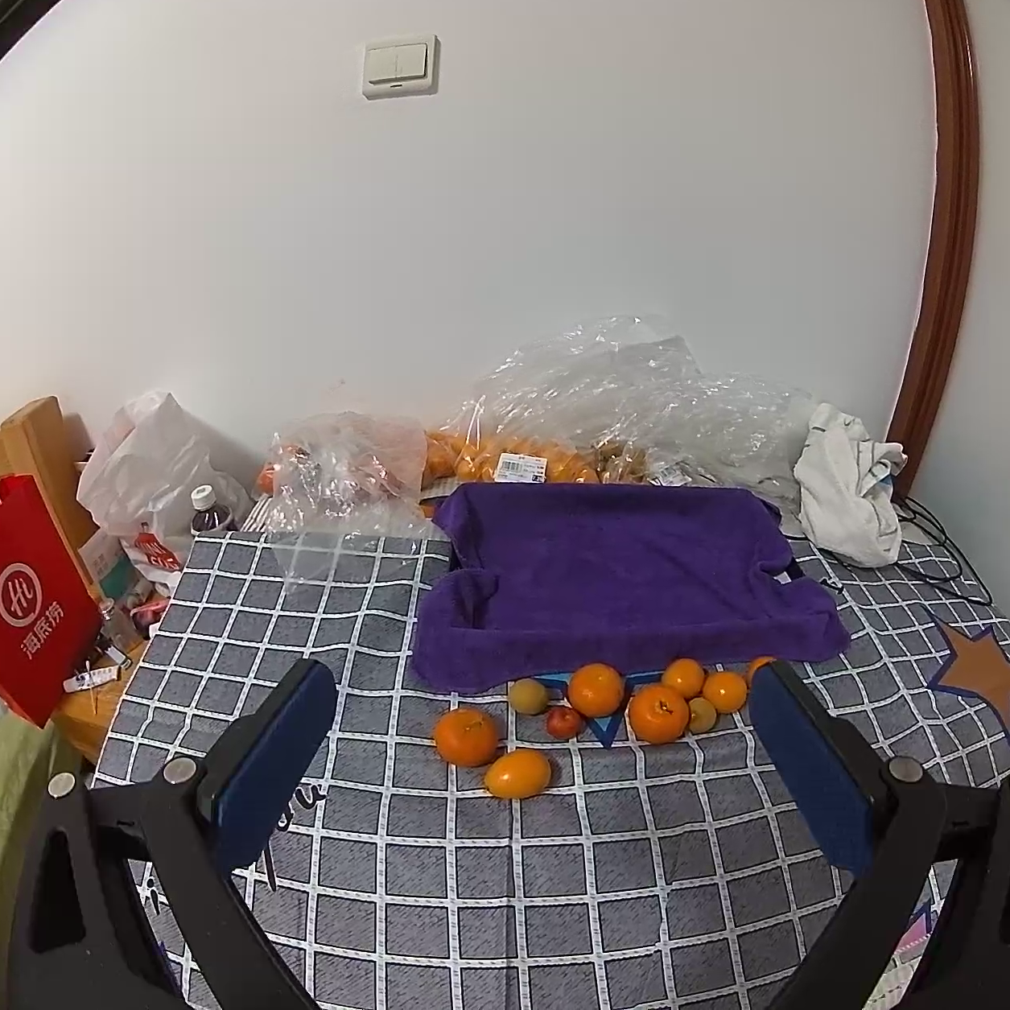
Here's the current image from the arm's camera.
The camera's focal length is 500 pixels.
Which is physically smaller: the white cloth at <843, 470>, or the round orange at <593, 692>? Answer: round orange
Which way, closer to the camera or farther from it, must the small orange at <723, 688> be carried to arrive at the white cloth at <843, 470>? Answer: farther
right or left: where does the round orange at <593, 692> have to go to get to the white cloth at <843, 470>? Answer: right
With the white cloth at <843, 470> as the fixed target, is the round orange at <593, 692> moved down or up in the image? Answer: up
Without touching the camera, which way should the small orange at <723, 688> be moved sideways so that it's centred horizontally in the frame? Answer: left
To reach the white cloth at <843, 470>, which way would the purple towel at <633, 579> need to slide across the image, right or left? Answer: right
